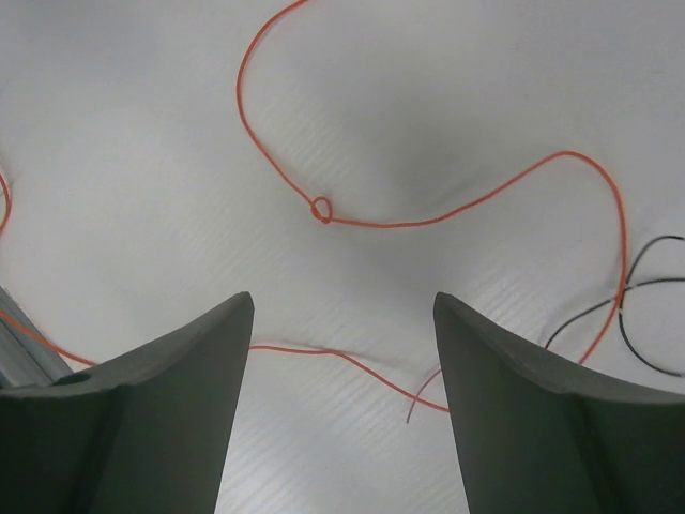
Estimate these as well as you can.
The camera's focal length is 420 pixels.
the small knot at pixel [317, 200] offset from gripper (L/R) (millimeters; count right as positive): -16
fingertip plane to the small knot at pixel [317, 200] (millimeters): 84
